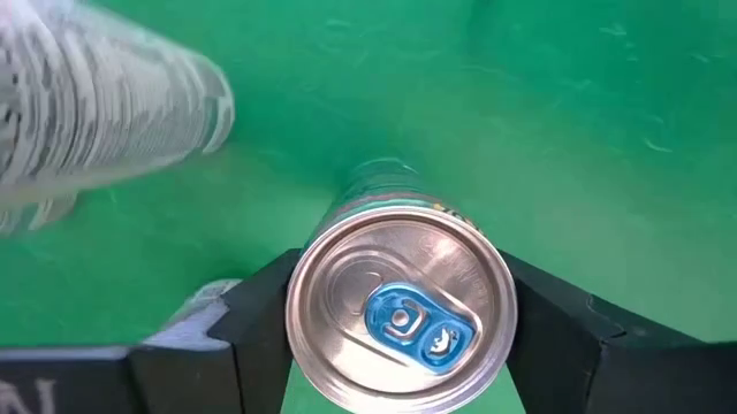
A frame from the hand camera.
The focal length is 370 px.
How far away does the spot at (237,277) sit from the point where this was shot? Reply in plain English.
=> In this image, the depth of the spot at (237,277) is roughly 22.7 cm.
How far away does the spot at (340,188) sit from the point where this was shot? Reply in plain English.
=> In this image, the depth of the spot at (340,188) is roughly 21.9 cm.
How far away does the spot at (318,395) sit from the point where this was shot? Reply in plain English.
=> In this image, the depth of the spot at (318,395) is roughly 24.4 cm.
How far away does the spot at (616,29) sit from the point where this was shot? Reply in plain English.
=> In this image, the depth of the spot at (616,29) is roughly 20.7 cm.
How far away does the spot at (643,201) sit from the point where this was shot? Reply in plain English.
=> In this image, the depth of the spot at (643,201) is roughly 22.9 cm.
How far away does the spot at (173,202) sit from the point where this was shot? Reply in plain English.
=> In this image, the depth of the spot at (173,202) is roughly 21.8 cm.
